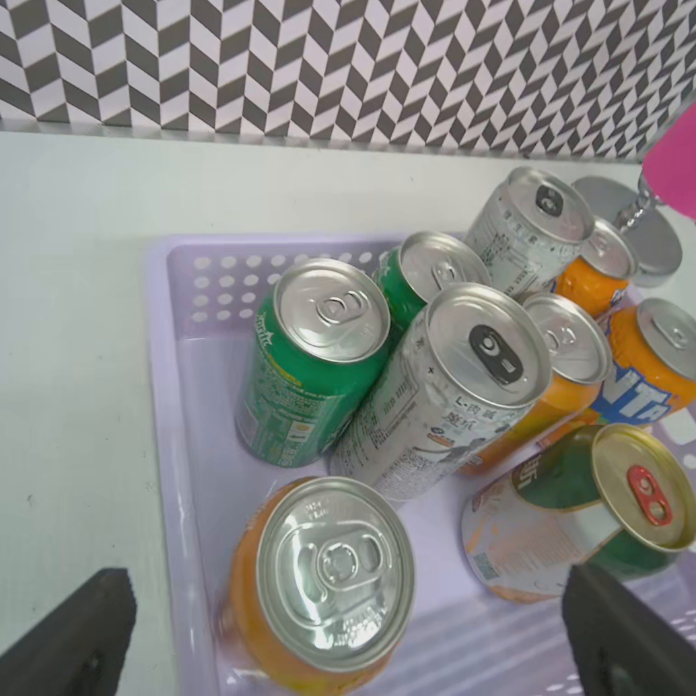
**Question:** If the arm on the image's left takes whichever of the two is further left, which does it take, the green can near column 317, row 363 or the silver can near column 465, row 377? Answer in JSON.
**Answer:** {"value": "the green can"}

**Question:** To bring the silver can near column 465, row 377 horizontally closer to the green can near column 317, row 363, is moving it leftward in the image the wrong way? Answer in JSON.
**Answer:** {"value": "no"}

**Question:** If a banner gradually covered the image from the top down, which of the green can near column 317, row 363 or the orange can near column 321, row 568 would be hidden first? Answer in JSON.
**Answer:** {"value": "the green can"}

